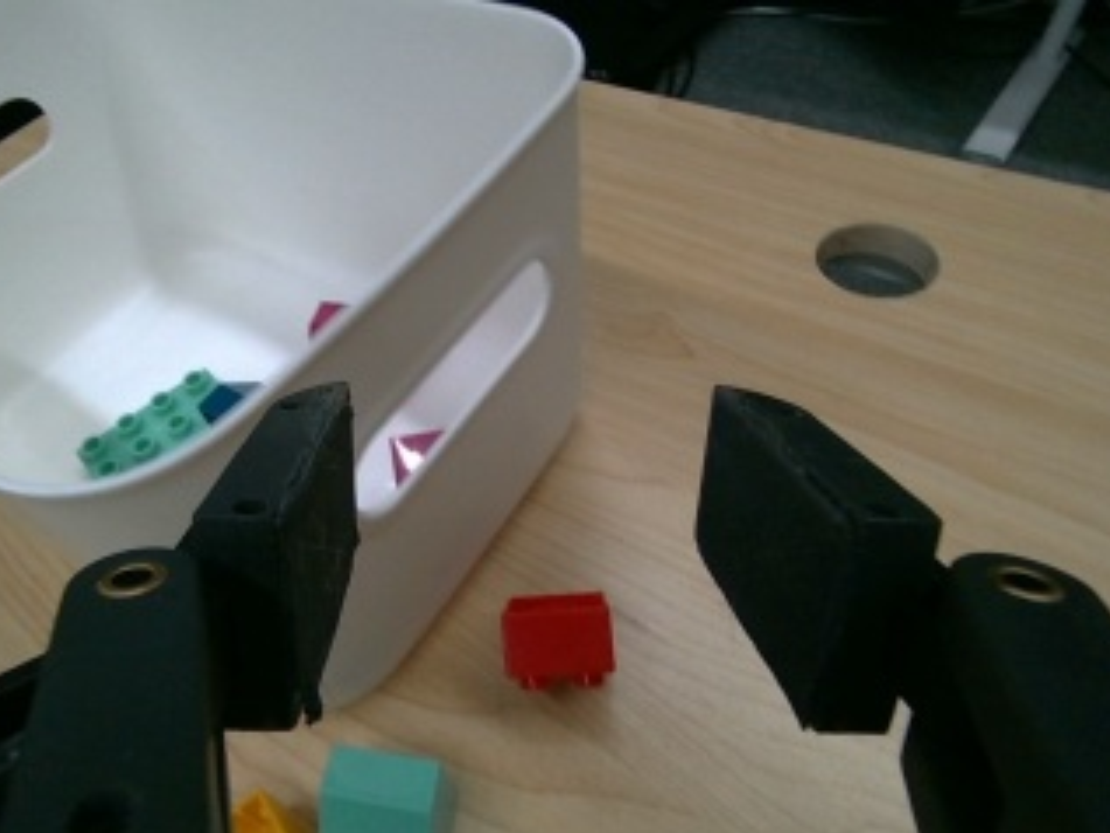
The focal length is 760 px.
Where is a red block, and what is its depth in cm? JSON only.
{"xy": [562, 638], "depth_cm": 21.9}
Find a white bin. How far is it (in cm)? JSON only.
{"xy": [463, 526], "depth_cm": 23.4}
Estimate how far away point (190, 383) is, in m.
0.323
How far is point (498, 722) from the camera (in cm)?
23.7
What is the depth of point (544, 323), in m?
0.223
